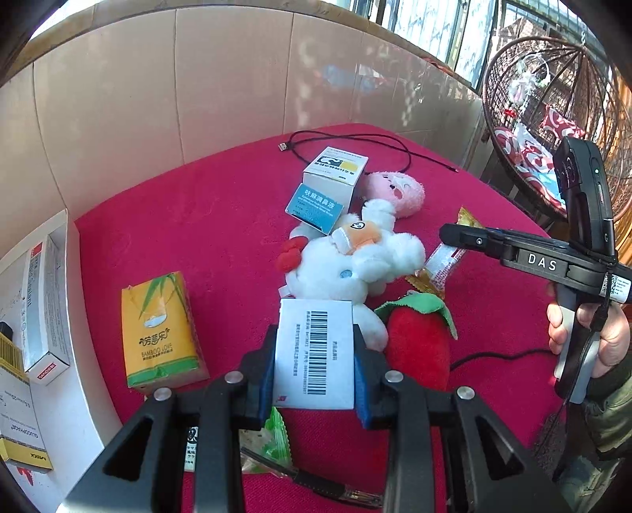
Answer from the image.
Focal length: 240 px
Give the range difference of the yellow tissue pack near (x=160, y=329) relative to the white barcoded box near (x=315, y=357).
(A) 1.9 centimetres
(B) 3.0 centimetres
B
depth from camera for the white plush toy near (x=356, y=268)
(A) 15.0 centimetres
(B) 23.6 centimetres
A
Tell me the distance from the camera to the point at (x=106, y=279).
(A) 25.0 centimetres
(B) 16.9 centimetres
B
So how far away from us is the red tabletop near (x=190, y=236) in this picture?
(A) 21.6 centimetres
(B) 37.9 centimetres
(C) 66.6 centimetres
A
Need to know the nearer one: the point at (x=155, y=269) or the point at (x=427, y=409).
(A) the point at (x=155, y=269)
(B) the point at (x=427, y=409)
B
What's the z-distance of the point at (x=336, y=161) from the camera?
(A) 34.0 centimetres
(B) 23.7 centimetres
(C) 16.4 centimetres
B
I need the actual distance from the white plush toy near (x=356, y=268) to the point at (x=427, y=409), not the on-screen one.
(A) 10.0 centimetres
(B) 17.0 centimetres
A
